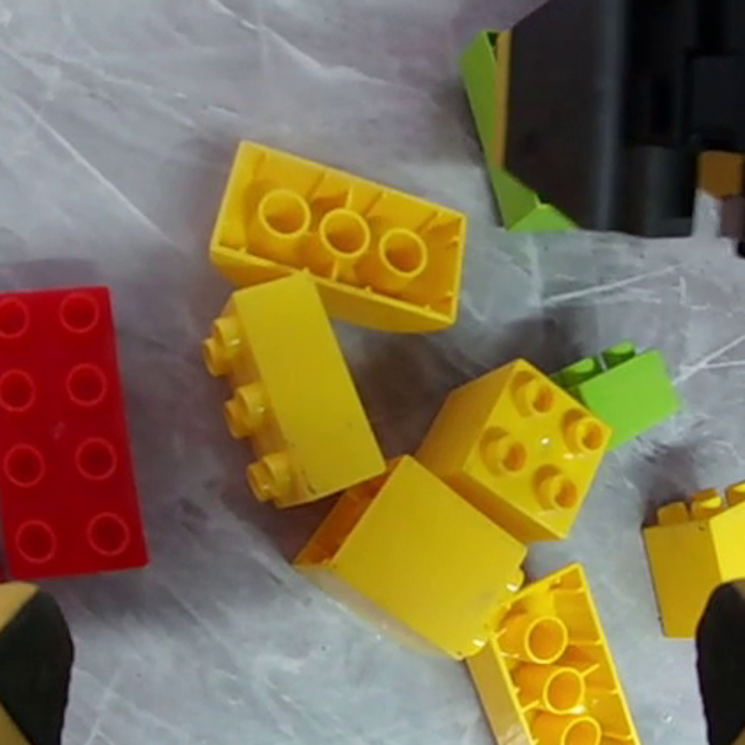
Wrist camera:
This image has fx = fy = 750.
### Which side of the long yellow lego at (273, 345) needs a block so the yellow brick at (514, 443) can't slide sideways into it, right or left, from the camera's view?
Right.

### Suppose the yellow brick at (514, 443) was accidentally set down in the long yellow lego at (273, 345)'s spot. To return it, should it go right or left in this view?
Right.

